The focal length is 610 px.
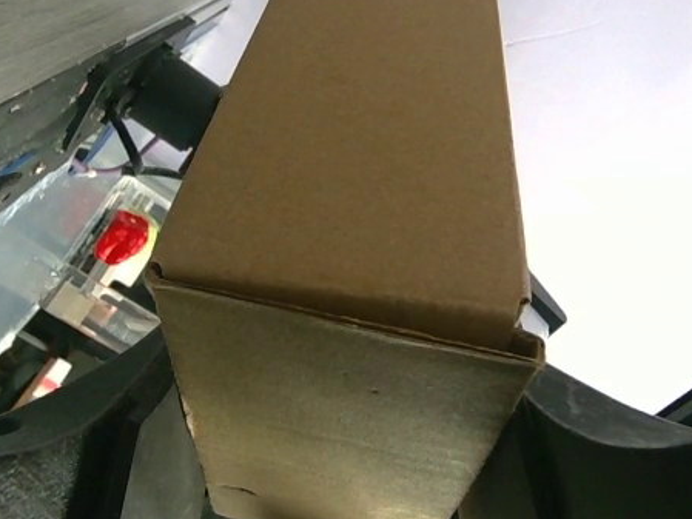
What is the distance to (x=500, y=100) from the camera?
0.101 m

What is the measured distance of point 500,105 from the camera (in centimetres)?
10.0

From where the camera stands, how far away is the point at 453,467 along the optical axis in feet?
0.332

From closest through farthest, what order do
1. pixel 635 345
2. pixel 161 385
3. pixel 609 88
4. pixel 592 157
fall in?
1. pixel 161 385
2. pixel 609 88
3. pixel 592 157
4. pixel 635 345

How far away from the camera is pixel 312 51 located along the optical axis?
0.105m

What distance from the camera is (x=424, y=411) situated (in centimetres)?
8.8

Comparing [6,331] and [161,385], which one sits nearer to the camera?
[161,385]

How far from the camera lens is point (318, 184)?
83mm

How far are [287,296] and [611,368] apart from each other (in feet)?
3.293

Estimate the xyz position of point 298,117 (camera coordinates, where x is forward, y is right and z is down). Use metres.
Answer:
(0.092, -0.007, -0.022)

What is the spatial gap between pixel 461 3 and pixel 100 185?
2.114 ft

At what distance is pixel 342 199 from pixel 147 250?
999 mm

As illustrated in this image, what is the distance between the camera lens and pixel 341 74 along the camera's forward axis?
0.101 meters

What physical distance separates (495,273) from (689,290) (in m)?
0.929

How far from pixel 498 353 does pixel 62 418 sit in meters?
0.053

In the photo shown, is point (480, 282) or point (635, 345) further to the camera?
point (635, 345)

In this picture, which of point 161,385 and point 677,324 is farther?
point 677,324

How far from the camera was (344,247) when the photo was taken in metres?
0.076

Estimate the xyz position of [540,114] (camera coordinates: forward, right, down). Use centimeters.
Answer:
(75.3, 24.4, -18.2)

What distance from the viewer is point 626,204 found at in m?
0.808

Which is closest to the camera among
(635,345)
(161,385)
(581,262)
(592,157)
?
(161,385)

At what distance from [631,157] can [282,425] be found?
2.587ft

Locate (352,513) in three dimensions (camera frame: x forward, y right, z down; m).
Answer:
(0.129, 0.001, 0.053)
